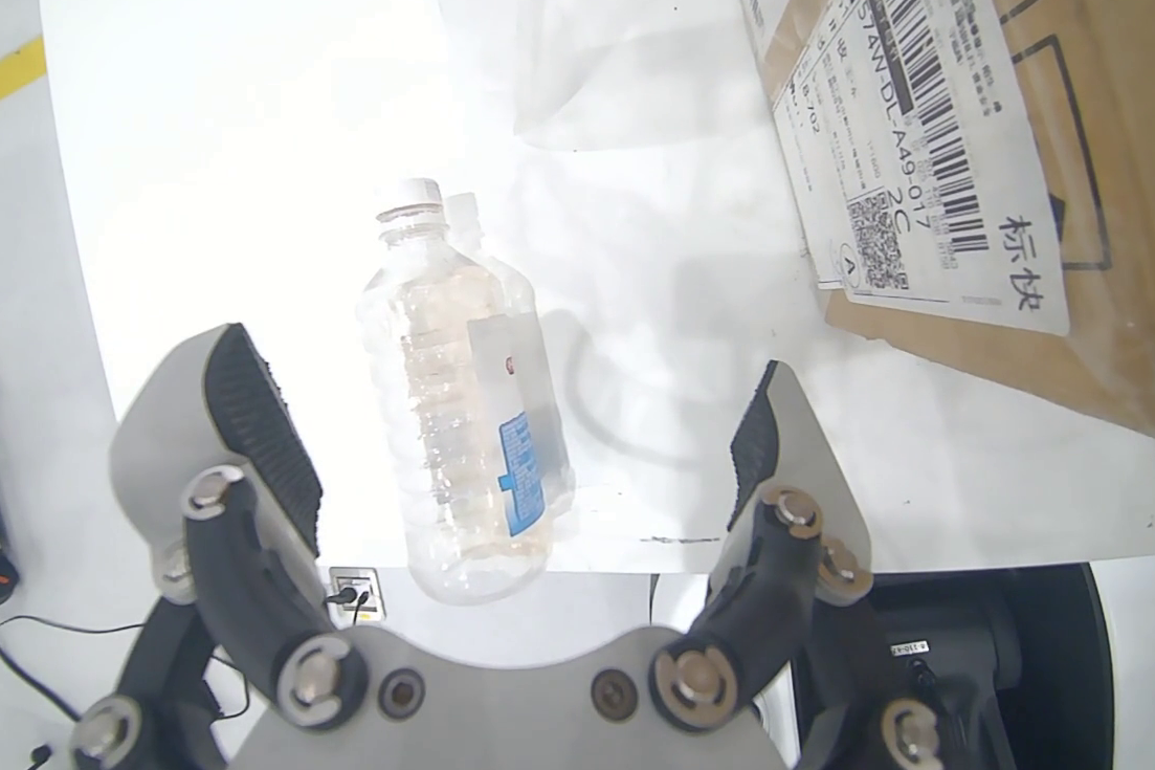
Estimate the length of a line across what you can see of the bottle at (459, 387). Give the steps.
Actual span ≈ 5.2 cm
Endpoints: (381, 404), (515, 376)
Apparent span = √((515 − 381)² + (404 − 376)²) = 137 px
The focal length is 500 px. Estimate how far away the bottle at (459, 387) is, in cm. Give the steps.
Depth = focal length × actual span / apparent span = 500 × 5.2 / 137 = 19.0 cm
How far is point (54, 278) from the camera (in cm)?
123.3
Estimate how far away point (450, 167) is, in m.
0.258
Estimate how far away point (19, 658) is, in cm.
138.9
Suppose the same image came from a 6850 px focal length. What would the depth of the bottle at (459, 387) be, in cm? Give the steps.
Depth = focal length × actual span / apparent span = 6850 × 5.2 / 137 = 260.0 cm
